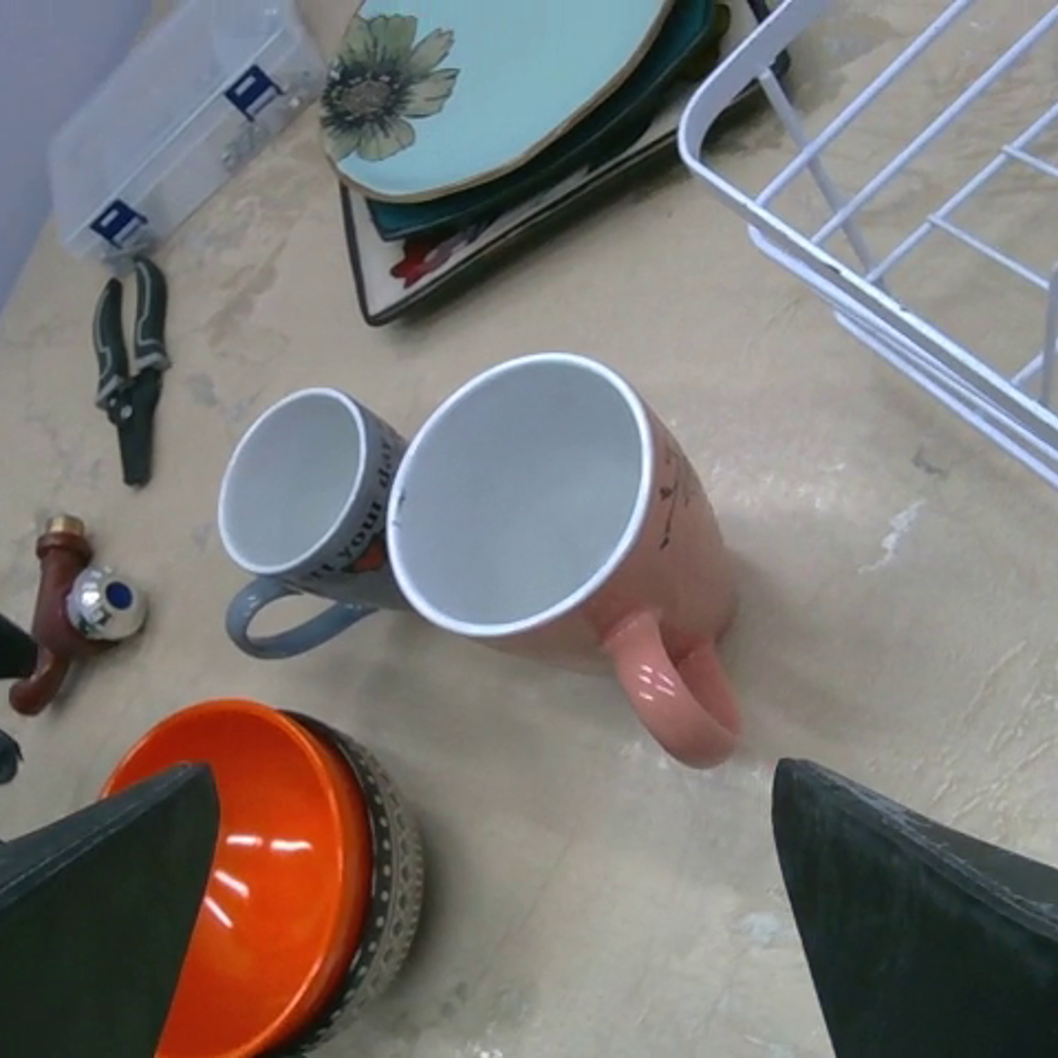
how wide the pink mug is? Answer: about 2.6 inches
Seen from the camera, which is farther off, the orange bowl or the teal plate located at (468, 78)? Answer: the teal plate
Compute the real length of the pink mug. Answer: about 4.4 inches
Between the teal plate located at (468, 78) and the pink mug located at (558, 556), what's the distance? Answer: about 10.5 inches
